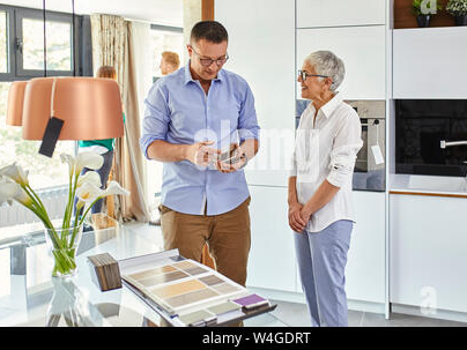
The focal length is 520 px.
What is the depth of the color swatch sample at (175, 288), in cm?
153.9
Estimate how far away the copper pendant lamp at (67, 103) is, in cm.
163.0
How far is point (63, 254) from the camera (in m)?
1.751
